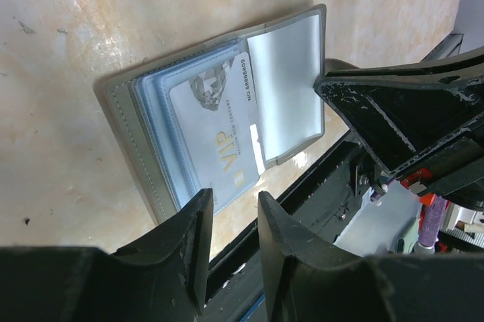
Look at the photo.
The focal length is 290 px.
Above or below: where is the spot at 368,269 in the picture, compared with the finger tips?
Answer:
below
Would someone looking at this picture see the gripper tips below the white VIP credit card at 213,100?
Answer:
yep
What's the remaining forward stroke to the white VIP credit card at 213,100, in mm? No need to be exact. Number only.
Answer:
47
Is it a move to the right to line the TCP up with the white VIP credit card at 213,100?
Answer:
nope
